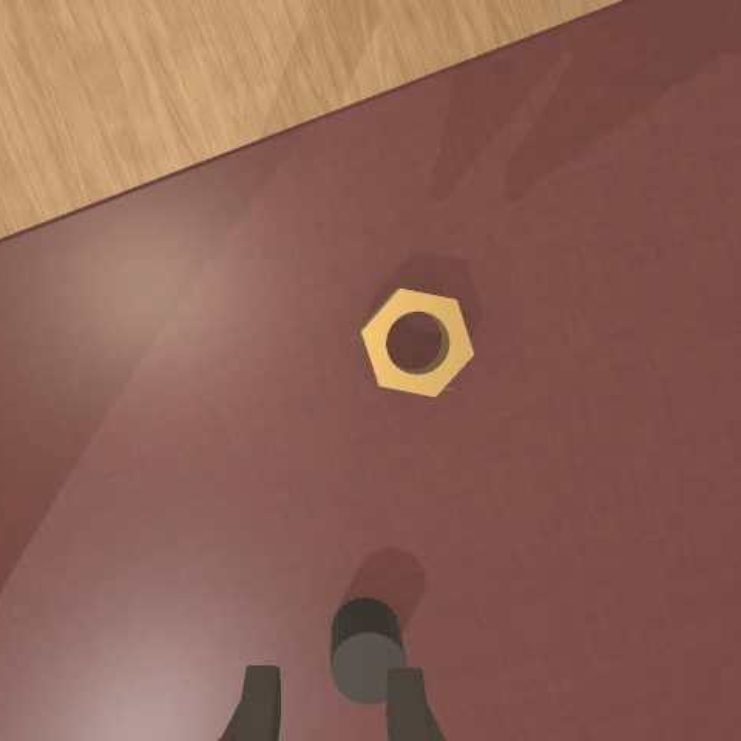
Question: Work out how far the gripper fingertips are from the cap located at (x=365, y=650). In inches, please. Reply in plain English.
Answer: Estimated at 4.6 inches.

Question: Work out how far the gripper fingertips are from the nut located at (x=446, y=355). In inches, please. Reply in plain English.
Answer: Estimated at 5.1 inches.

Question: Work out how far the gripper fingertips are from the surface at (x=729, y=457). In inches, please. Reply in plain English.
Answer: Estimated at 7.5 inches.

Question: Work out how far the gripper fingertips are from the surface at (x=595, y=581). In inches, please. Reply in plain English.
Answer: Estimated at 6.5 inches.

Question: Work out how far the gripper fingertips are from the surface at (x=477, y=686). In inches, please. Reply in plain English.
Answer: Estimated at 6.3 inches.

